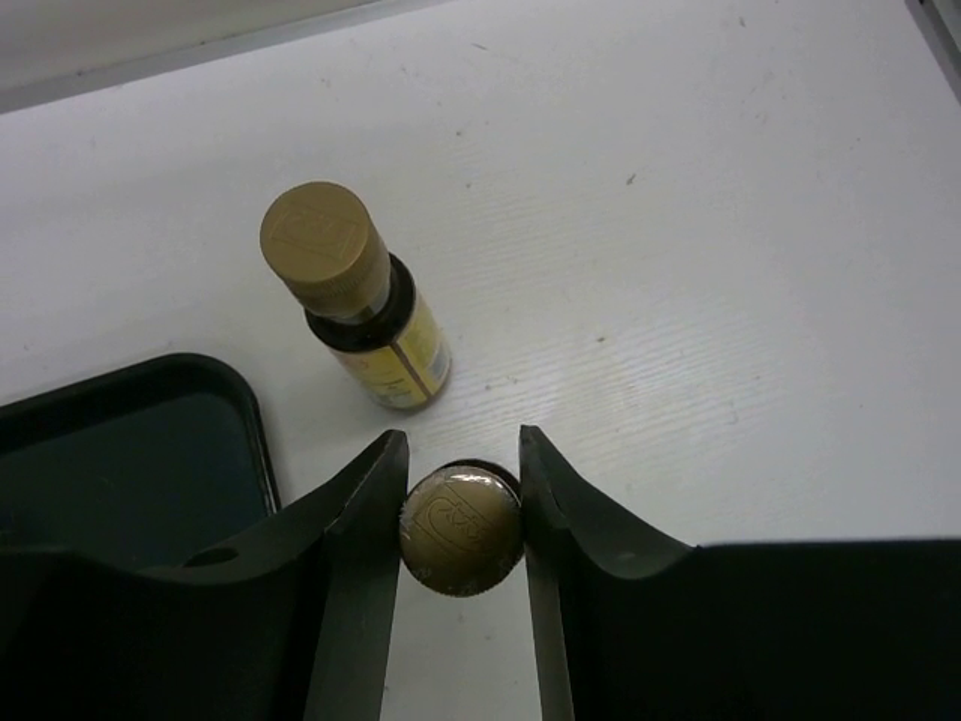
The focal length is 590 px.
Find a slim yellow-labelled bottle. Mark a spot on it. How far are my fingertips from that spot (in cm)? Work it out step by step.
Where the fingertips would meet: at (463, 442), depth ≈ 14.9 cm
Slim yellow-labelled bottle: at (461, 529), depth ≈ 12.4 cm
Forward = object depth - fingertip depth = 12.4 - 14.9 = -2.5 cm
Right of the fingertips ≈ 0.0 cm
Down from the fingertips ≈ 1.5 cm
Total distance = sqrt(forward^2 + right^2 + down^2) = sqrt((-2.5)^2 + 0.0^2 + 1.5^2) = 2.9 cm
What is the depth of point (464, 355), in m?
0.293
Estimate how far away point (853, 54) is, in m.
0.328
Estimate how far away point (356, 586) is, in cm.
8.9
